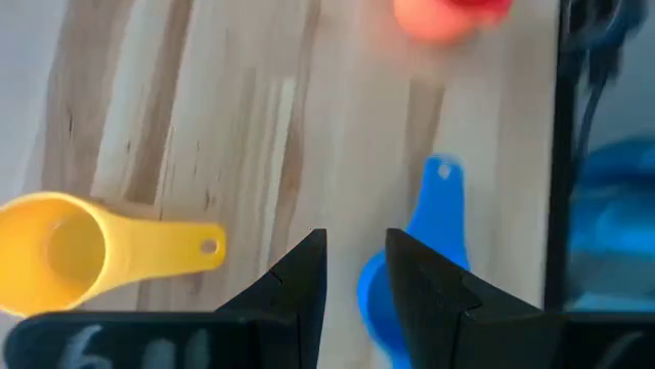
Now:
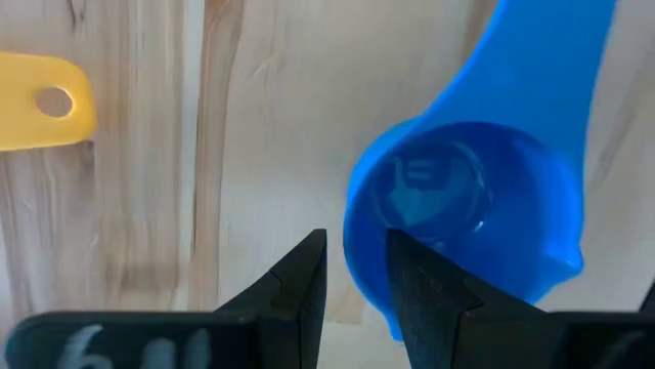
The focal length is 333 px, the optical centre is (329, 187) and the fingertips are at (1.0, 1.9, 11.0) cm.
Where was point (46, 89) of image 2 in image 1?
[206, 240]
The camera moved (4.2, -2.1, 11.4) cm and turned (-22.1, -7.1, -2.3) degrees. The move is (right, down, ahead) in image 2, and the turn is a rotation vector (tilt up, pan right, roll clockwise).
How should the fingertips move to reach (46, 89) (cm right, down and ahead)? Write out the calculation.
In image 1: (206, 240)
Lens distortion: small
Corrected for the turn = (206, 240) rotated by (22.1, 7.1, 2.3) degrees = (251, 106)
Parallax in x = 251 - 46 = 205 px
Pixels from centre = 251 - 329 = -78 px
Depth = (focal length * move right - pixels from centre * move ahead) / parallax = (333 * 4.2 - (-78) * 11.4) / 205 = (1398.6 - (-889.2)) / 205 = 2287.8 / 205 = 11.2 cm
Right of the camera: about -9.7 cm
Down from the camera: about -3.3 cm
Offset = (right, down, depth) - fingertips = (-9.7, -3.3, 11.2) - (1.0, 1.9, 11.0) = (-10.7, -5.2, 0.2) cm
Would closing now pinch that exact spot? no
